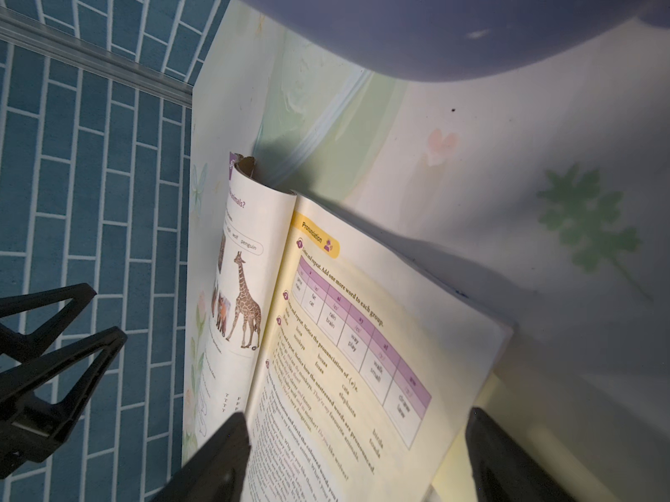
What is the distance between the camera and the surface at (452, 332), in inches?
Approximately 4.7in.
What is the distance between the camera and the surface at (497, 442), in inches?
Approximately 2.9in.
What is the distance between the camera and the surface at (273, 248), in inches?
Approximately 8.8in.
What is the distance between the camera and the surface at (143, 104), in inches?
Approximately 23.0in.
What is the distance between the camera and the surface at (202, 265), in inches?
Approximately 18.2in.
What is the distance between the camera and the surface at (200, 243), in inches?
Approximately 18.7in.
